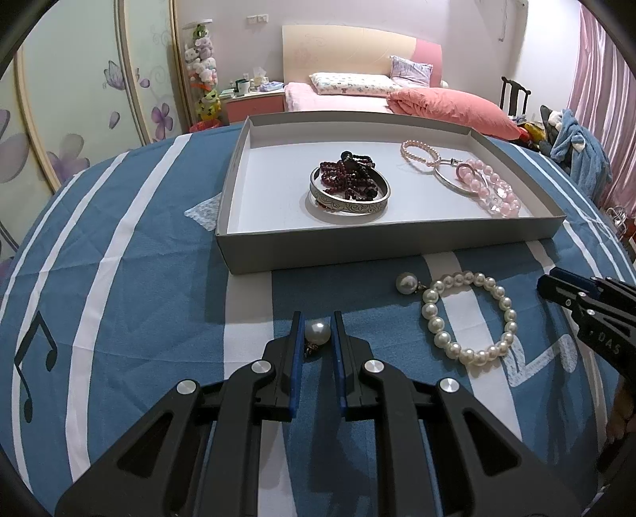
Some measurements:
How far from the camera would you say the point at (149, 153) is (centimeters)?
27.6 cm
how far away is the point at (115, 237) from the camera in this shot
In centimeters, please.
16.7 cm
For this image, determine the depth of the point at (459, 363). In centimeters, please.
11.0 cm
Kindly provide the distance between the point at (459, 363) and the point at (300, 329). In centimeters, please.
9.0 cm
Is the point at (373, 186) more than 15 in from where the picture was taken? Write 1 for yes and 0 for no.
0
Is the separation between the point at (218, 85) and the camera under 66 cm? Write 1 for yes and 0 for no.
0
